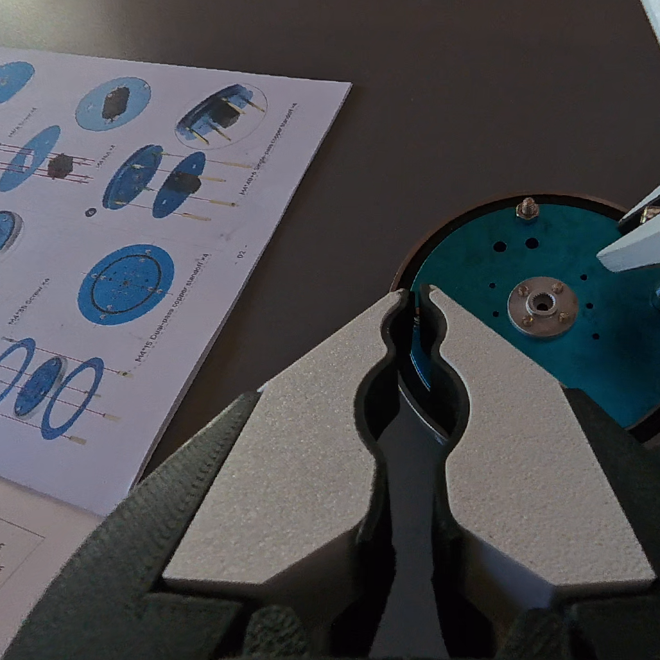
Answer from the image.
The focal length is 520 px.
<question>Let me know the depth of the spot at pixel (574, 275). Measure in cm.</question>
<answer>Roughly 14.4 cm</answer>
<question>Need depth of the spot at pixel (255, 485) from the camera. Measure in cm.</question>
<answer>Roughly 8.0 cm</answer>
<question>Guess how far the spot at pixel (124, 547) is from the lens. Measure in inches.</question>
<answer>Roughly 2.9 in</answer>
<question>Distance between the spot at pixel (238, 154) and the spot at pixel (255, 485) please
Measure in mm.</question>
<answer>Roughly 200 mm</answer>
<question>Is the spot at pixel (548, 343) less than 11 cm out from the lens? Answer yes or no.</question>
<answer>No</answer>
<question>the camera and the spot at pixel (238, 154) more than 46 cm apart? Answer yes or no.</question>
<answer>No</answer>
